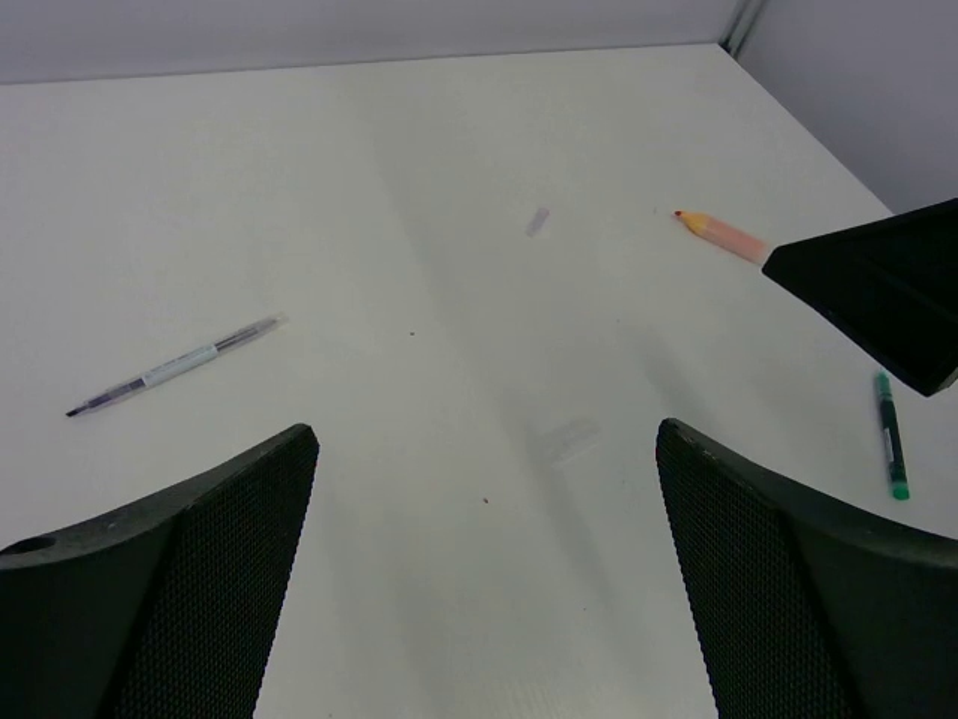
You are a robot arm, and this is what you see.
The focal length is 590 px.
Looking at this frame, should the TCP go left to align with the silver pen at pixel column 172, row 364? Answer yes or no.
yes
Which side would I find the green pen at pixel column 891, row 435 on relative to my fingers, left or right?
right
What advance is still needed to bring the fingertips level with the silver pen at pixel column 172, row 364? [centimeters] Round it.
16 cm
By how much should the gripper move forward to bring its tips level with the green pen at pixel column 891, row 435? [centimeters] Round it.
16 cm
